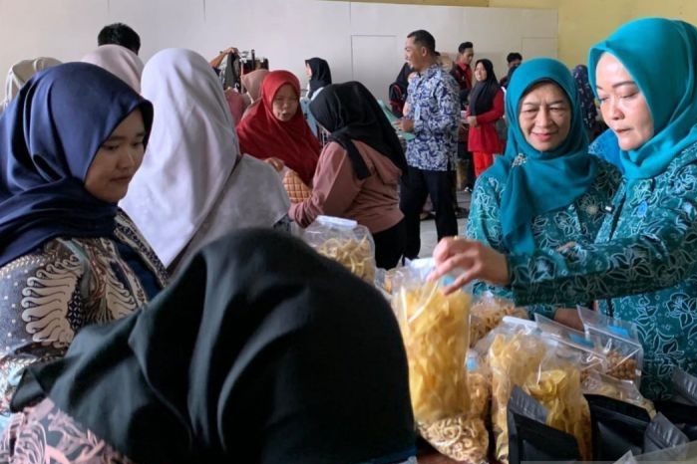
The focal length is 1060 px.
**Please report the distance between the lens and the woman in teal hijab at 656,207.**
about 7.2 feet

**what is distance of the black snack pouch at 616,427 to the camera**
about 6.3 feet

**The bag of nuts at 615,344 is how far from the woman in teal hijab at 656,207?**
about 1.0 feet

